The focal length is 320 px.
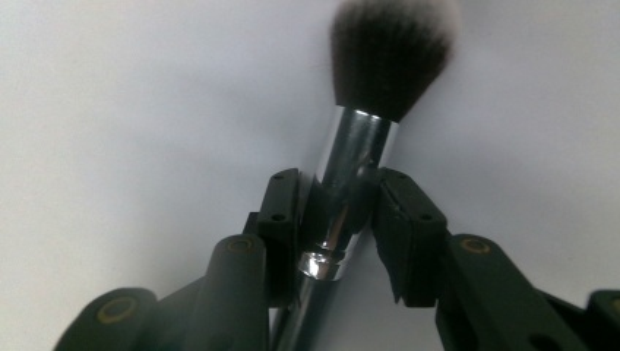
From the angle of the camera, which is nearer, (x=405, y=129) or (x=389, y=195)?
(x=389, y=195)

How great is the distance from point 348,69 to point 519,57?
62 mm

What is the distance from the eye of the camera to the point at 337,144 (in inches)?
3.08

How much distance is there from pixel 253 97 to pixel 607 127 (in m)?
0.112

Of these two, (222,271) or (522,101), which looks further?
(522,101)

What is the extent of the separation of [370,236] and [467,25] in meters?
0.072

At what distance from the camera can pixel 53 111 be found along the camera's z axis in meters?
0.113

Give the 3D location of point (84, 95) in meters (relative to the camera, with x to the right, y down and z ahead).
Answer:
(-0.079, -0.028, 0.111)

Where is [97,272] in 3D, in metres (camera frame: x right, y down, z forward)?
(-0.082, 0.038, 0.121)

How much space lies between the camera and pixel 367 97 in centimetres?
7.3

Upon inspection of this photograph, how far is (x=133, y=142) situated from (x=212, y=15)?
0.052 meters

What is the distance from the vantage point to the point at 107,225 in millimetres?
118

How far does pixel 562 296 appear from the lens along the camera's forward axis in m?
0.108

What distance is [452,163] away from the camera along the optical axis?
0.340ft

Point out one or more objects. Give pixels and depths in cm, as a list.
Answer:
- makeup brush (351,176): 7.8 cm

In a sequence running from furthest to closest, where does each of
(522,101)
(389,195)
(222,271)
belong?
(522,101) > (389,195) > (222,271)

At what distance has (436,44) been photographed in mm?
67

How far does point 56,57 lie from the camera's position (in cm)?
10.9
